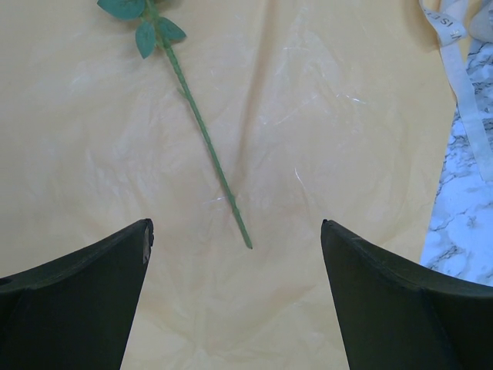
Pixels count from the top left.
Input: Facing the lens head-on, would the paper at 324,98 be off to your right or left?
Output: left
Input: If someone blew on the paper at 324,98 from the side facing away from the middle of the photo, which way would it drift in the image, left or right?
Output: left
